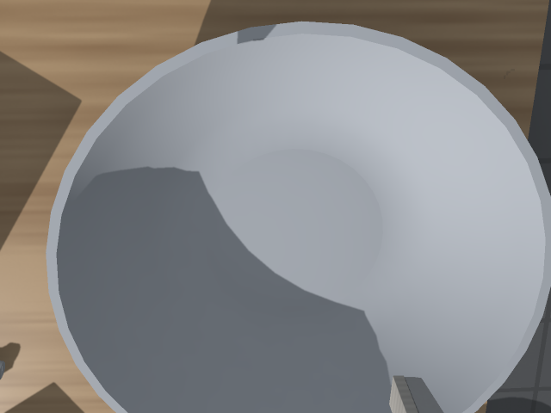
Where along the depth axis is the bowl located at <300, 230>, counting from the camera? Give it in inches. 8.2 inches
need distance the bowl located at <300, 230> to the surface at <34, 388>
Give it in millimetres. 125 millimetres
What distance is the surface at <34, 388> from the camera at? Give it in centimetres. 23.3 centimetres
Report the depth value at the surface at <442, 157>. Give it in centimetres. 18.8 centimetres
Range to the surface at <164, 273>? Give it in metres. 0.207 metres
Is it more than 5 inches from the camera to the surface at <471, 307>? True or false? true
